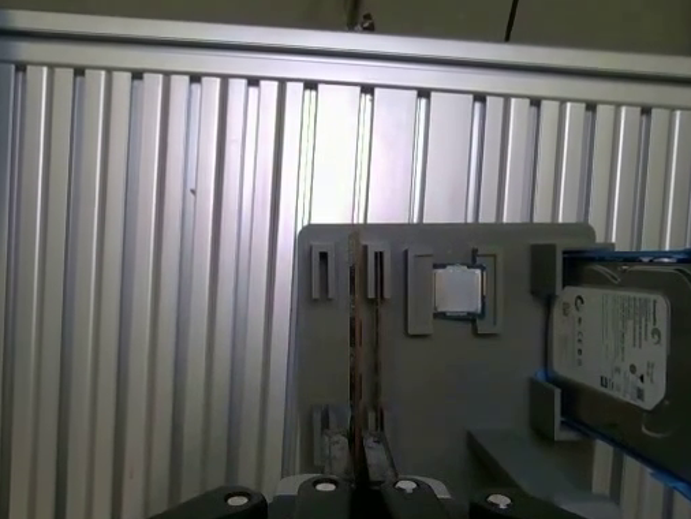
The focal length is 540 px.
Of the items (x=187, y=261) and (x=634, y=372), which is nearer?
(x=634, y=372)

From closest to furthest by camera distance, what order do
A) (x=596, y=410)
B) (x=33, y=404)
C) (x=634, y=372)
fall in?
(x=634, y=372), (x=596, y=410), (x=33, y=404)

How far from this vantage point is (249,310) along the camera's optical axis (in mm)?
366

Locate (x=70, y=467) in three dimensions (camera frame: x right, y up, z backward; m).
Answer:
(-0.191, -0.144, -0.357)

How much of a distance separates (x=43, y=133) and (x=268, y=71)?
15.9 centimetres

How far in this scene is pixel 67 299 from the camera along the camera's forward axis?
359 mm

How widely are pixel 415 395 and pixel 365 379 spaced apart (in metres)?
0.039

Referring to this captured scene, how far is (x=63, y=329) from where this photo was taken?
14.07 inches

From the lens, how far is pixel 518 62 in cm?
38.0

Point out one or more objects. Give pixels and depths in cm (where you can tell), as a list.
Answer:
- small square silver processor chip (458, 291): 36.4 cm
- tray (424, 398): 37.0 cm
- ram (358, 342)
- hard drive (635, 357): 28.2 cm

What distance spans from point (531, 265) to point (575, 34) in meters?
0.933

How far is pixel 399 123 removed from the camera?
37.5 centimetres

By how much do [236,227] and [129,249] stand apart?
0.075 meters

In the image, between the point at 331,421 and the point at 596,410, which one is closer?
the point at 596,410

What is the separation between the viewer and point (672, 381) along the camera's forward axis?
0.842ft

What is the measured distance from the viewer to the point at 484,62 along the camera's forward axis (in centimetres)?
37.9

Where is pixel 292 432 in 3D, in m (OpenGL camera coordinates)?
(-0.037, -0.120, -0.369)

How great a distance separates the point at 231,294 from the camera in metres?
0.365
